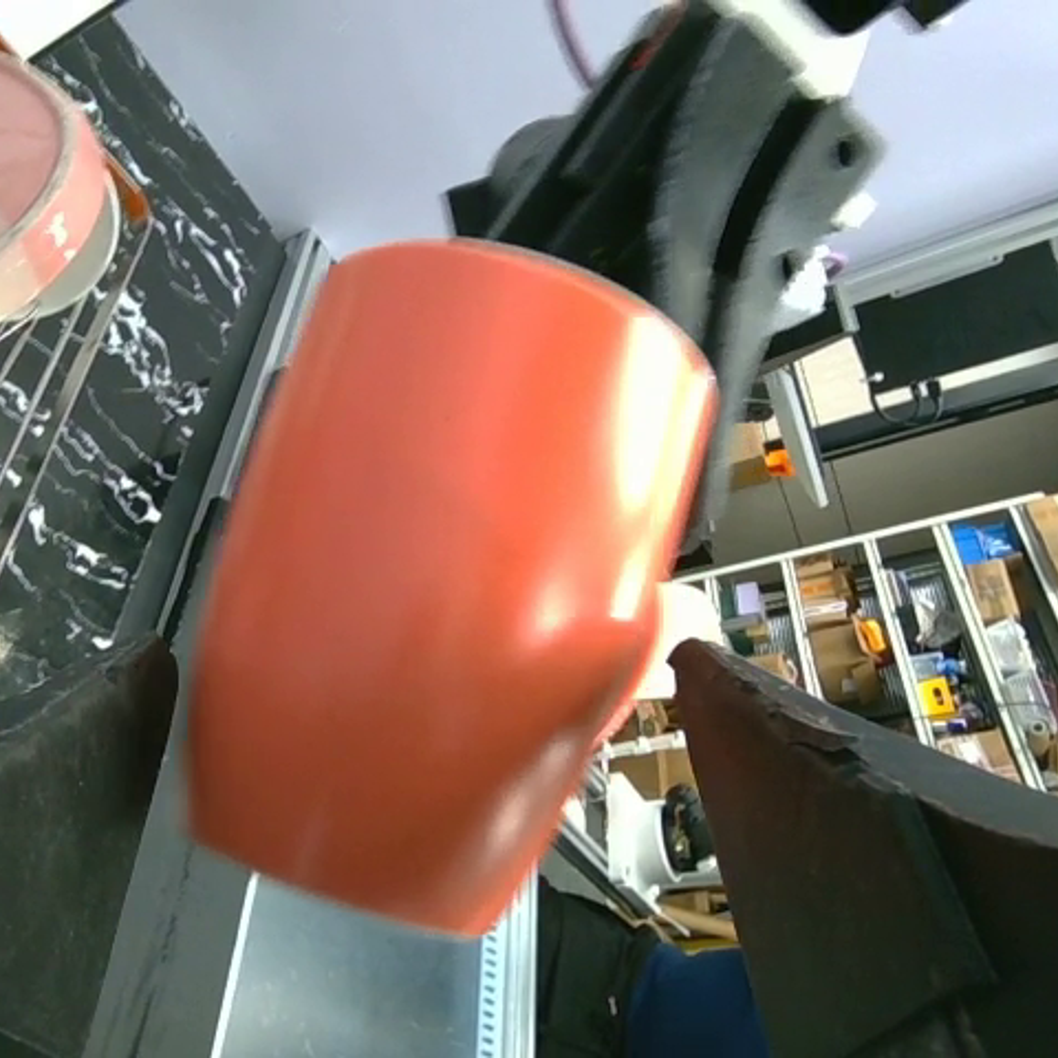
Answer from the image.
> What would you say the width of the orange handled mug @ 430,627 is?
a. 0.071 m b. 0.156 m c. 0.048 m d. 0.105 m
a. 0.071 m
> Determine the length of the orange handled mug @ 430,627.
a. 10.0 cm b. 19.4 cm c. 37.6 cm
a. 10.0 cm
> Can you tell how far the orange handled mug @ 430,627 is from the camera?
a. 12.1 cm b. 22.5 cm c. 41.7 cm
a. 12.1 cm
